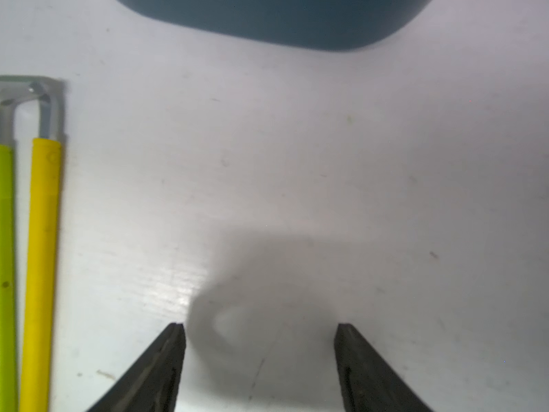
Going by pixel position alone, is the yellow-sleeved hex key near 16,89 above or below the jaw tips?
above
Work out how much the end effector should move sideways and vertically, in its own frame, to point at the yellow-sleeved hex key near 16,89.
11.2 cm to the left / 8.5 cm up
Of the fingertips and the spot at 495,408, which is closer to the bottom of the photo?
the spot at 495,408
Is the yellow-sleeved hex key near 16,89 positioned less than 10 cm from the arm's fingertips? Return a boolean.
false
